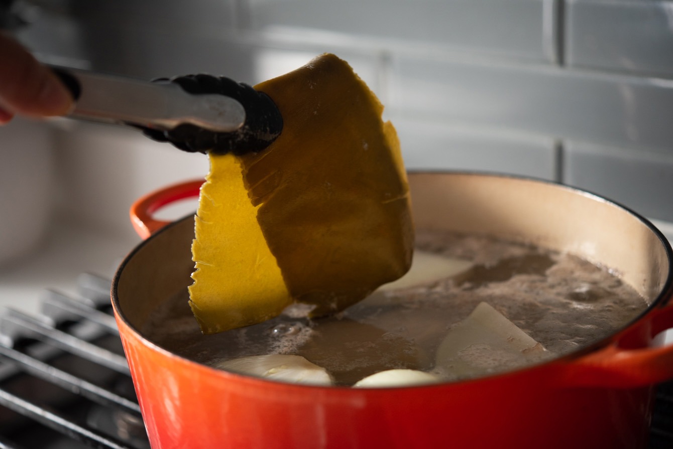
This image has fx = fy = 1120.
**Question:** Depth comparison between the metal tongs at (179, 110) and the pot handle at (158, 202): which is farther?
**Answer:** The pot handle is further.

**Question:** camera to the daikon radish chunk at (279, 369) distance pls
A rough figure will do.
**Answer:** Its depth is about 52 cm.

**Question:** Could you work out the distance between the metal tongs at (179, 110) and the daikon radish chunk at (279, 369)? A rough figure will do.
**Answer:** ~13 cm

**Question:** Looking at this photo, would you say the spot at (207, 298) is nearer to the camera than the spot at (664, 123)?
**Answer:** yep

**Question:** Estimate the distance between the camera and the spot at (568, 205). A rough figure will do.
**Answer:** Around 64 cm.

**Question:** The spot at (311, 278) — depth? A rough figure will do.
**Answer:** 59 cm from the camera.

